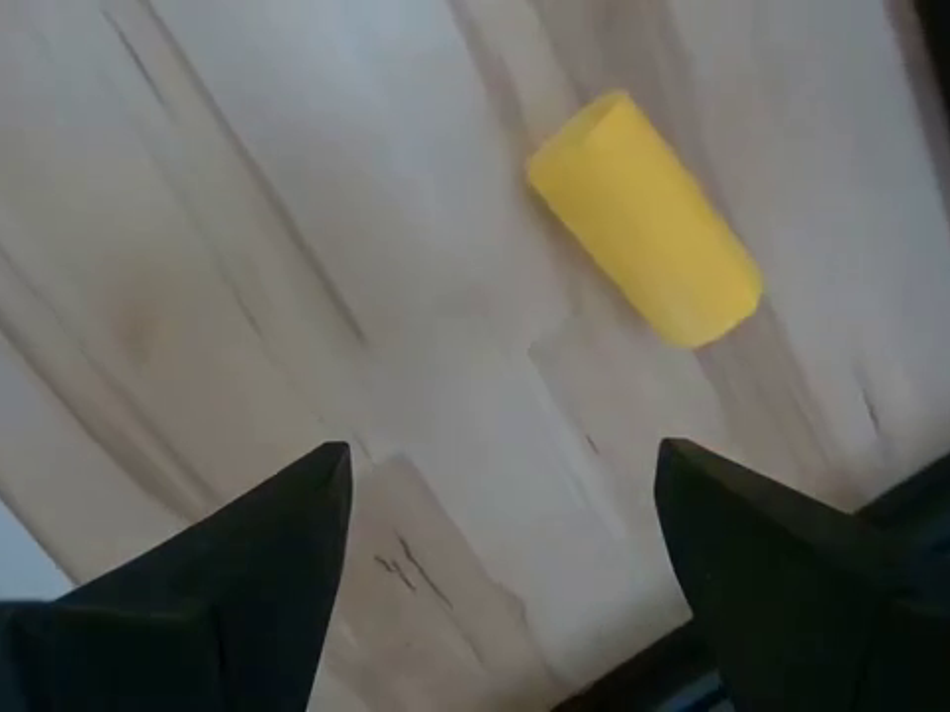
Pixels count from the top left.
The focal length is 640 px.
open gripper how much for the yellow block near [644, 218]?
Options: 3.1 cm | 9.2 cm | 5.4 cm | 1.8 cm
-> 3.1 cm
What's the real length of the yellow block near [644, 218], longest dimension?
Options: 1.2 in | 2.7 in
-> 2.7 in
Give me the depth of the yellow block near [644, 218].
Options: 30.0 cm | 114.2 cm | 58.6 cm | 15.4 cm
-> 15.4 cm
